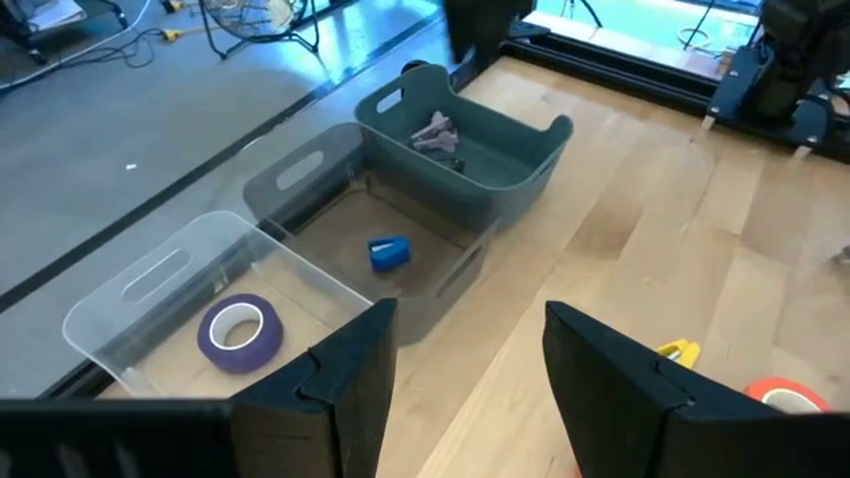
Should the camera swing left or right to carry the purple roll away from the centre of the view?
A) left
B) right
B) right
Should the camera swing right or left to carry the purple roll away from the centre of the view?
A) right
B) left
A) right
